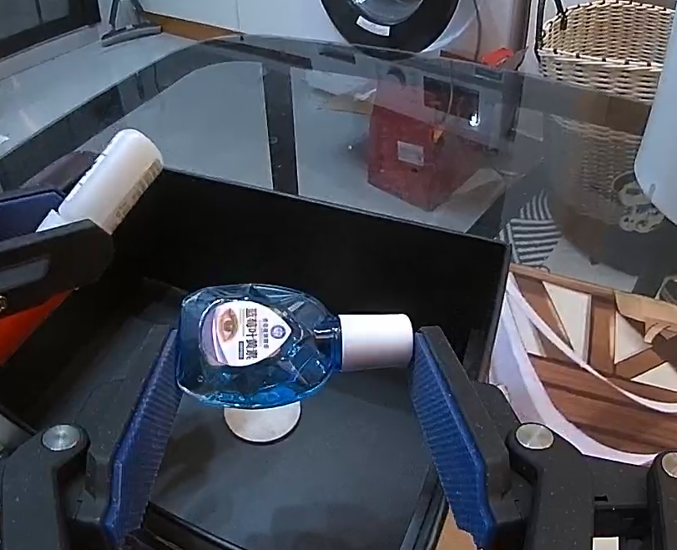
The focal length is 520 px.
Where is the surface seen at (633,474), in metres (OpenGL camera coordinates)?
(0.052, -0.037, -0.075)

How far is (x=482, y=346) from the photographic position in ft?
0.456

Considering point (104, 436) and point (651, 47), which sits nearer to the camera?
point (104, 436)

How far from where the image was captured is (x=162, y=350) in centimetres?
10.6

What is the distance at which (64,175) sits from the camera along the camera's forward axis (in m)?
0.328

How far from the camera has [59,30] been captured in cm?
180.3

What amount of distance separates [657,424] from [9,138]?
1674mm

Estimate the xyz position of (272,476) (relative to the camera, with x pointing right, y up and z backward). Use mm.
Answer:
(-23, -75, -179)

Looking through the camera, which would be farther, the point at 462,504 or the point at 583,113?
the point at 583,113

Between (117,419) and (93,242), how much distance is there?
0.065 meters

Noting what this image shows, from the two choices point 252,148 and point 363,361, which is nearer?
point 363,361

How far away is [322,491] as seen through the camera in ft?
0.575

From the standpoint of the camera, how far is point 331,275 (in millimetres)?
199

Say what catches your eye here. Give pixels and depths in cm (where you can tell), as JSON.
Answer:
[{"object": "blue bottle", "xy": [263, 345], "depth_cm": 11.3}, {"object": "pale round disc", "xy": [263, 421]}, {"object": "black box", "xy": [331, 237], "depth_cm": 18.7}]

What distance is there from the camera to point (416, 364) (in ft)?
0.385

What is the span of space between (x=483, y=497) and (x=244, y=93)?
459mm

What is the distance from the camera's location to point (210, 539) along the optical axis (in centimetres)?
9.7

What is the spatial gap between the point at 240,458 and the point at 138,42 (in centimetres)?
215.5
